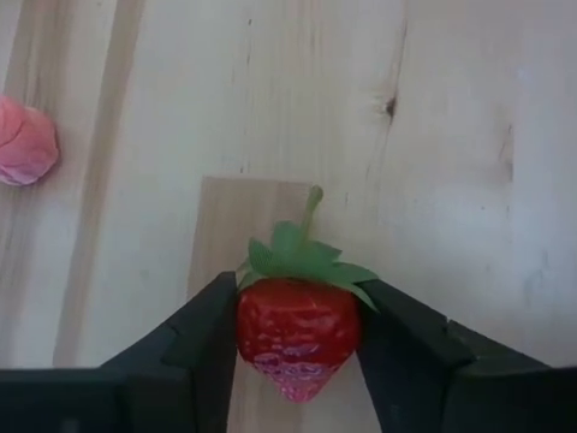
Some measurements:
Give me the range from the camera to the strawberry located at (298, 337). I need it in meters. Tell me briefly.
Relative to the camera, the strawberry located at (298, 337) sits at a depth of 0.086 m.
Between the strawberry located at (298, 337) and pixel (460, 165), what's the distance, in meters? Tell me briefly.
The straight-line distance between the strawberry located at (298, 337) and pixel (460, 165) is 0.068 m.
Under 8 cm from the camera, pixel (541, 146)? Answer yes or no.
No
